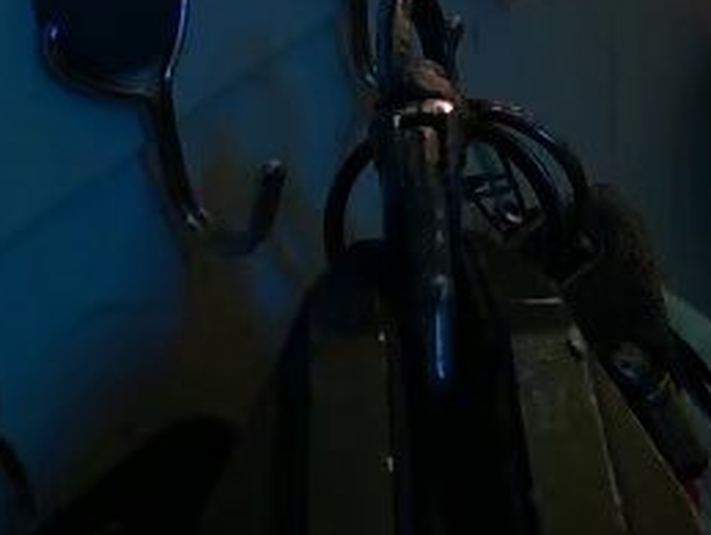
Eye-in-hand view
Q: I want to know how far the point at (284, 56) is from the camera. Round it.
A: 15 cm
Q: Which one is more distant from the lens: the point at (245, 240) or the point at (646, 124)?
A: the point at (646, 124)
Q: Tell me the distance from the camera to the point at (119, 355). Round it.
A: 14 cm
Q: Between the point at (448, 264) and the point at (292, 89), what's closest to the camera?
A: the point at (448, 264)
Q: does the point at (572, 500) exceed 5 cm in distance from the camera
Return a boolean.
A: true
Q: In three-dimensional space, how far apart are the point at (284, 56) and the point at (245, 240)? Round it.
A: 3 cm
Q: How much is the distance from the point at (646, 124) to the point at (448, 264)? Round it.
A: 17 cm
